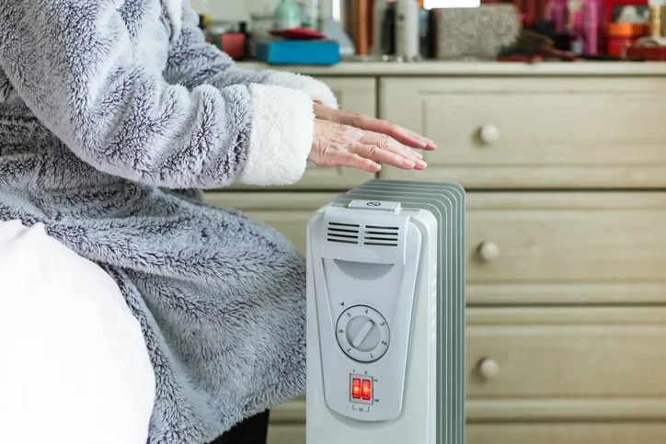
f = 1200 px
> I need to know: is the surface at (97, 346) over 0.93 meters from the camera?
Yes
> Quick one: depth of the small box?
2.54 meters
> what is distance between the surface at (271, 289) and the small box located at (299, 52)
0.79 meters
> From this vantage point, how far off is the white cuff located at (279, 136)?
1.72 meters
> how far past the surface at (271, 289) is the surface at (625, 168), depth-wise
0.70 meters
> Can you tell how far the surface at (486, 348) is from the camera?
2.64 meters
